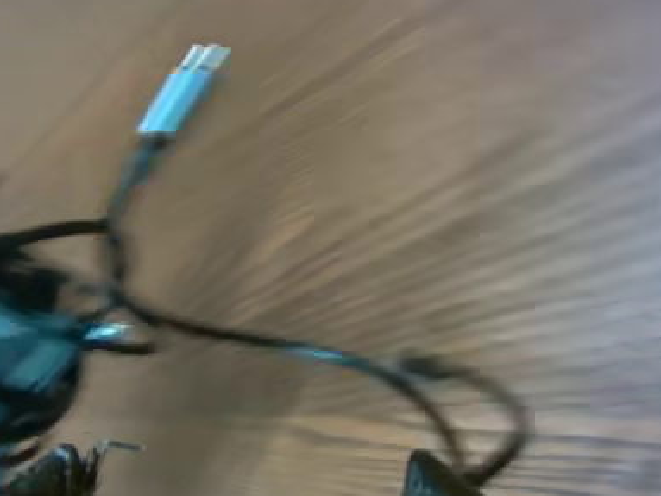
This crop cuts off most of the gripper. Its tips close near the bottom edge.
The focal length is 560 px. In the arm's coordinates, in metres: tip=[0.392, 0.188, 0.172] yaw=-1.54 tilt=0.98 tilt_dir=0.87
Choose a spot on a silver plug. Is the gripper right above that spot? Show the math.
Silver plug: at (182, 89)
Spot straight below the gripper: (606, 415)
Offset right in the image ≈ -0.307 m
Offset up in the image ≈ 0.252 m
Image right, in the arm's axes = (cos(yaw), sin(yaw)) = (cos(-1.54), sin(-1.54)) = (0.031, -1.000)
Image up, in the arm's axes = (-sin(yaw), cos(yaw)) = (1.000, 0.031)
Move = offset right × image right + offset up × image up = -0.307 × (0.031, -1.000) + 0.252 × (1.000, 0.031) = (0.242, 0.315) m
Target = tip + move = (0.392, 0.188) + (0.242, 0.315) = (0.634, 0.503) m
Length of the move = √(0.242² + 0.315²) = 0.397 m
Lined up (within 0.02 m)? 0.397 ≥ 0.02, so no
